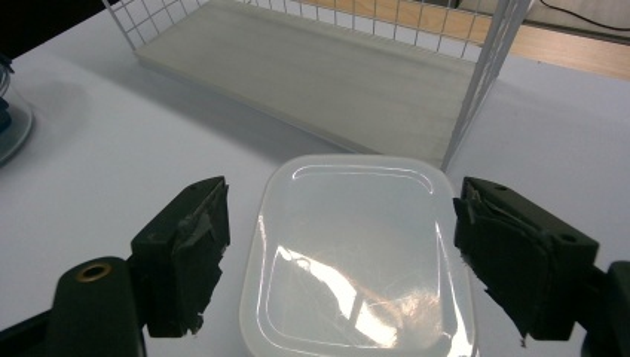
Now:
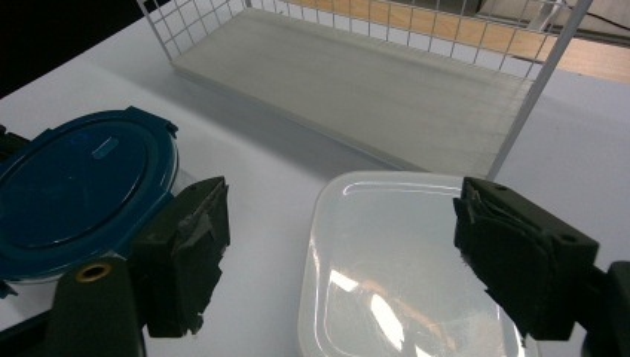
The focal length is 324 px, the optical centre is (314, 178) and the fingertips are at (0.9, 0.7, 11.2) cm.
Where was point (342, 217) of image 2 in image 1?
[291, 201]
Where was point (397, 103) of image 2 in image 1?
[360, 90]
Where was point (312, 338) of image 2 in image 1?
[253, 320]
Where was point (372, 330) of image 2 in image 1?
[313, 311]
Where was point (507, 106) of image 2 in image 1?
[466, 92]
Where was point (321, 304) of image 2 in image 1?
[265, 285]
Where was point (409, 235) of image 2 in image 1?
[358, 217]
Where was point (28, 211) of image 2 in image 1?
out of view
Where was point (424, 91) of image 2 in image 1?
[386, 78]
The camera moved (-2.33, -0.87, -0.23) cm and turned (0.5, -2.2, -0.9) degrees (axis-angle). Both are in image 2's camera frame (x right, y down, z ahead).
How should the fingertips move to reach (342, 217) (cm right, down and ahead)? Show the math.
Same point in image 1: (291, 201)
Lens distortion: small
Corrected for the turn = (291, 201) rotated by (-0.5, 2.2, 0.9) degrees = (303, 204)
Disparity in x = 303 − 342 = -39 px
Pixels from centre = 303 − 314 = -11 px
Depth = (focal length × move right − pixels from centre × move ahead) / disparity = (324 × (-2.33) − (-11) × (-0.23)) / (-39) = (-754.92 − 2.53) / (-39) = -757.45 / (-39) = 19.4 cm
Right of the camera = (x − centre x) × depth / focal length = (342 − 314) × 19.4 / 324 = 1.7 cm
Down from the camera = (y − centre y) × depth / focal length = (217 − 178) × 19.4 / 324 = 2.3 cm
From the fingertips = (right, down, depth) − fingertips = (1.7, 2.3, 19.4) − (0.9, 0.7, 11.2) = (0.8, 1.6, 8.2) cm
Between the fingers? no
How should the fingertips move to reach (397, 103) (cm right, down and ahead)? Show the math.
Same point in image 1: (360, 90)
Lens distortion: small
Corrected for the turn = (360, 90) rotated by (-0.5, 2.2, 0.9) degrees = (374, 93)
Disparity in x = 374 − 397 = -23 px
Pixels from centre = 374 − 314 = 60 px
Depth = (focal length × move right − pixels from centre × move ahead) / disparity = (324 × (-2.33) − 60 × (-0.23)) / (-23) = (-754.92 − (-13.8)) / (-23) = -741.12 / (-23) = 32.2 cm
Right of the camera = (x − centre x) × depth / focal length = (397 − 314) × 32.2 / 324 = 8.2 cm
Down from the camera = (y − centre y) × depth / focal length = (103 − 178) × 32.2 / 324 = -7.5 cm
From the fingertips = (right, down, depth) − fingertips = (8.2, -7.5, 32.2) − (0.9, 0.7, 11.2) = (7.3, -8.2, 21.0) cm
Between the fingers? no
